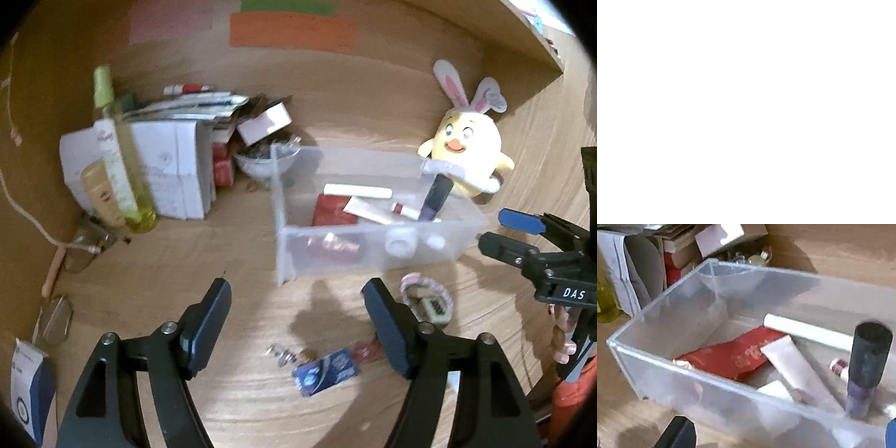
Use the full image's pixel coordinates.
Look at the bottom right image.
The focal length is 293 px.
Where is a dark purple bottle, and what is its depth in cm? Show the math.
Position in the image: (867, 371)
Opposite edges: (847, 364), (883, 373)
Span in pixels = sqrt((883 - 847)^2 + (373 - 364)^2) = 37 px
Real span: about 2.6 cm
Depth = focal length * real span / span in pixels = 293 * 2.6 / 37 = 20.6 cm
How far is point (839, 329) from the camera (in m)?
0.317
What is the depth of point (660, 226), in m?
0.302
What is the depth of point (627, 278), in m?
0.323
